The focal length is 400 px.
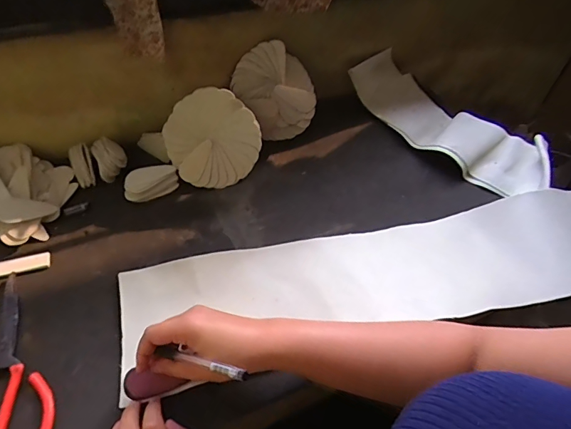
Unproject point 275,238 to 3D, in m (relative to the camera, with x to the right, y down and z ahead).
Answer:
(-0.014, 0.031, 0.541)

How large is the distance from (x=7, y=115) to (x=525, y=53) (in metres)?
1.062

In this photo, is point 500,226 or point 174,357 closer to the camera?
point 174,357

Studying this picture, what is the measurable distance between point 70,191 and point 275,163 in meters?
0.305

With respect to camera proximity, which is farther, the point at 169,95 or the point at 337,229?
the point at 169,95

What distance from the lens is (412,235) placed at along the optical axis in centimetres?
56.6

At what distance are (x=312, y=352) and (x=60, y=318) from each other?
0.287 m

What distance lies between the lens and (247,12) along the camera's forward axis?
0.573 m

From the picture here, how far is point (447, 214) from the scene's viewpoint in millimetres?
588

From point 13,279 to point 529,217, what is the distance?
0.670 m

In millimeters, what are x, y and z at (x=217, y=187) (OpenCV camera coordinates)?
(-100, -39, 590)

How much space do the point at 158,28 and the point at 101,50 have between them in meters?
0.084

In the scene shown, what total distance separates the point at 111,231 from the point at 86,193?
85 millimetres

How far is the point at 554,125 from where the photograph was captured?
4.628ft

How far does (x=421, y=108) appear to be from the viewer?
2.462ft

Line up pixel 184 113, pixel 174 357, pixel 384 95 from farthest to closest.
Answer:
pixel 384 95
pixel 184 113
pixel 174 357

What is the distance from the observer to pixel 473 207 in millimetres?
590

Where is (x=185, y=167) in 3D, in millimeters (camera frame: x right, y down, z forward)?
(-141, -66, 561)

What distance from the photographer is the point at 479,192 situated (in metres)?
0.633

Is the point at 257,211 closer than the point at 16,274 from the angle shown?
No

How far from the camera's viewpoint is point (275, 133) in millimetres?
672

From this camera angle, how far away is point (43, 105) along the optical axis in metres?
0.542

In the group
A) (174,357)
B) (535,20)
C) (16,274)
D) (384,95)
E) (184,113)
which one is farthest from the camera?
(535,20)
